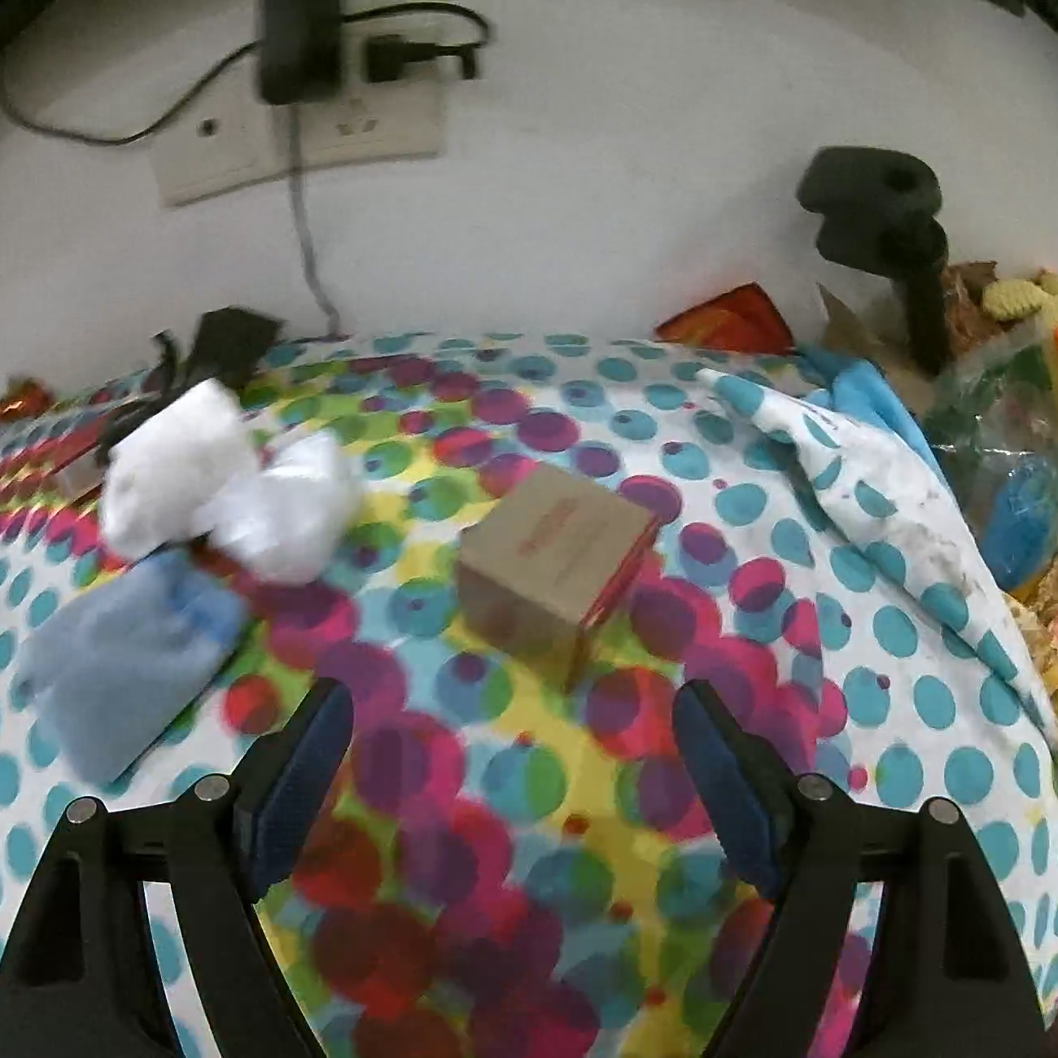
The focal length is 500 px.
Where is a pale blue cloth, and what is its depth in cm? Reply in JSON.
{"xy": [124, 652], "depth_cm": 12.6}
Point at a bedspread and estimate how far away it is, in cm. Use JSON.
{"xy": [677, 937], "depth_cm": 10.3}
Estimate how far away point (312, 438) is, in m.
0.178
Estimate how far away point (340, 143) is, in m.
0.184
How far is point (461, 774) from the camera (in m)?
0.136
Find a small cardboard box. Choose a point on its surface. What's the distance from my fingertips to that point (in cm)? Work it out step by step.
Where the fingertips would meet: pixel (516, 691), depth ≈ 12.9 cm
Small cardboard box: pixel (555, 570), depth ≈ 12.6 cm
Forward = object depth - fingertip depth = 12.6 - 12.9 = -0.3 cm
Right of the fingertips ≈ 1.0 cm
Down from the fingertips ≈ -3.2 cm
Straight-line distance = √(forward² + right² + down²) = √((-0.3)² + 1.0² + (-3.2)²) = 3.4 cm
